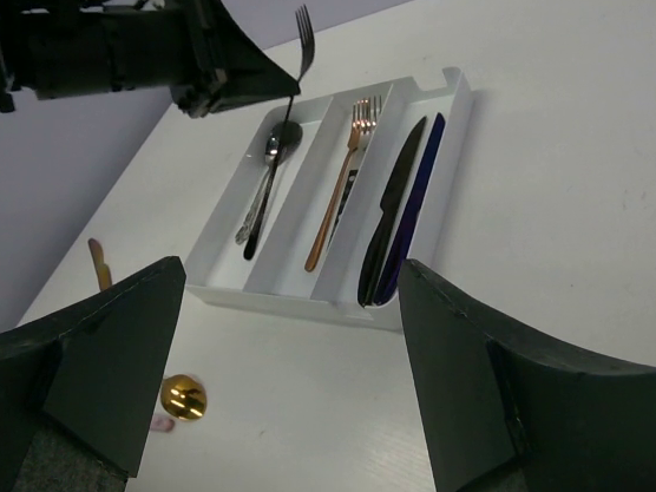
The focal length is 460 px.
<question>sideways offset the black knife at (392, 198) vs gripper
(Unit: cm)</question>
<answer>right by 8</answer>
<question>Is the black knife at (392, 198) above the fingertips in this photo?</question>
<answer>yes</answer>
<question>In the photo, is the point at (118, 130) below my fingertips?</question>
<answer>no</answer>
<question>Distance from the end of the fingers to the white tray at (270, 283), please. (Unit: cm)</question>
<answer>31</answer>
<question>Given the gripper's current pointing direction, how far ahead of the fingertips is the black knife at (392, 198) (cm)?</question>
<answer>21</answer>
